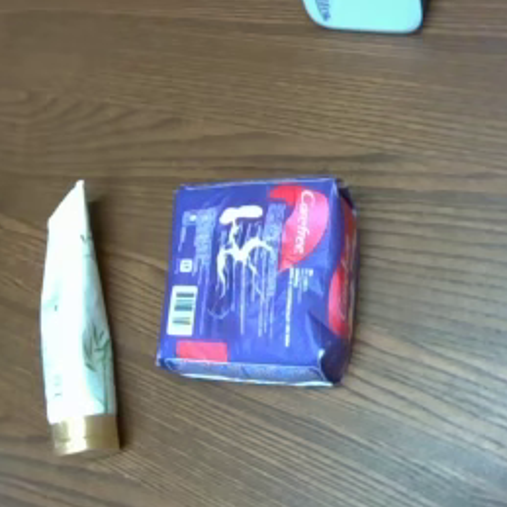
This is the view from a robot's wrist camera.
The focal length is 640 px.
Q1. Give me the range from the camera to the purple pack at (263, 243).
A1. around 40.0cm

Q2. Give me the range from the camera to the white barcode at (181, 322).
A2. around 42.1cm

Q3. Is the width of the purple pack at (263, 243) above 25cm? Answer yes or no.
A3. no

